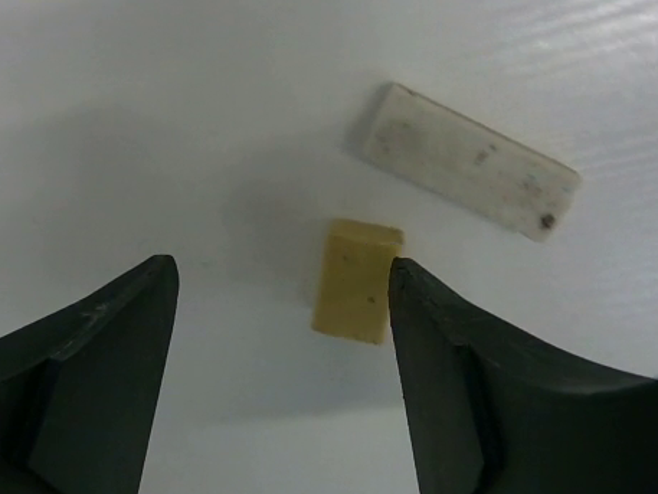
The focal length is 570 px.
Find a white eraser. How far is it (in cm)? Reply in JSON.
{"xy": [421, 140], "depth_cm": 14.3}
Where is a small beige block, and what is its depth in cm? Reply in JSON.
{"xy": [360, 249], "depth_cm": 15.3}
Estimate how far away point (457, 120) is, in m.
0.140
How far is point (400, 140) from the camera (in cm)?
14.4
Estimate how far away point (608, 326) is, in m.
0.158
